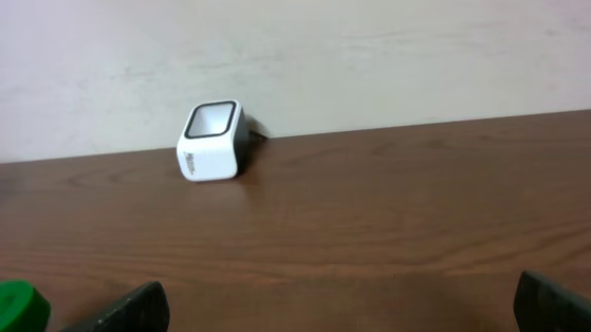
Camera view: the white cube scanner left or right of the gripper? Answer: Left.
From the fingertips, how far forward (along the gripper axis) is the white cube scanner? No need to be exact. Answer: 15 in.
